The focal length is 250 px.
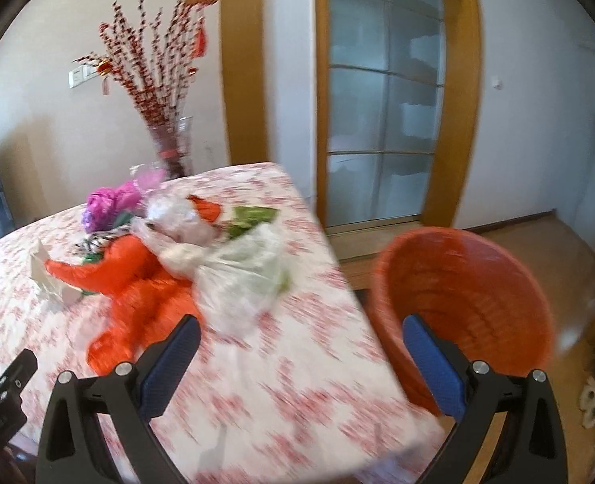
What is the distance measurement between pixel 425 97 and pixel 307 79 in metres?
0.944

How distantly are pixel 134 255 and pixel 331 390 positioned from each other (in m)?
0.225

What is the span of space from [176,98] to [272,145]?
49.1 centimetres

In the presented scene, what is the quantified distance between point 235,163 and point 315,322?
0.884m

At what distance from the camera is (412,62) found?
108.5 cm

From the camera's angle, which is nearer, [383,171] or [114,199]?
[114,199]

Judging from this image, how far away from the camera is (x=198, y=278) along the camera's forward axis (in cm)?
23.0

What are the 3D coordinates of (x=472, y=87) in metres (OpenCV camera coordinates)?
(1.022, -0.925, 0.950)

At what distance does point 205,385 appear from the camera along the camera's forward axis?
0.161m

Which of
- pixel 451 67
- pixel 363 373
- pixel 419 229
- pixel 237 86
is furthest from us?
pixel 451 67

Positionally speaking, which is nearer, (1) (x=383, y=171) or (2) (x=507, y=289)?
(2) (x=507, y=289)

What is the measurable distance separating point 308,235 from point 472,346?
38.1cm

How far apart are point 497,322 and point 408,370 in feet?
0.878

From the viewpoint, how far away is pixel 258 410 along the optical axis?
0.147 metres

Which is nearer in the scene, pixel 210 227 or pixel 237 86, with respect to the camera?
pixel 210 227

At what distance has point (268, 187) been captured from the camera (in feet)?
1.542

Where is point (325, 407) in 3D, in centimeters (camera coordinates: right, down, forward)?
(2.0, 12.0, 14.9)

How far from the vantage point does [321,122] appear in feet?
3.069

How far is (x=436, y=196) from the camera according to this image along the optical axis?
1.552 m

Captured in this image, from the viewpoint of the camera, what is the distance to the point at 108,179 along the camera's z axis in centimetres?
82.6

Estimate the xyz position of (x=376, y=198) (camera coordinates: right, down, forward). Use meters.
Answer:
(0.545, -0.302, 1.619)

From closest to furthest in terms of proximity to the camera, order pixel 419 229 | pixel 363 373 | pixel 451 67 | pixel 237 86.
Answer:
pixel 363 373 < pixel 419 229 < pixel 237 86 < pixel 451 67

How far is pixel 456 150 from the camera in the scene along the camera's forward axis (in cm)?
125.5
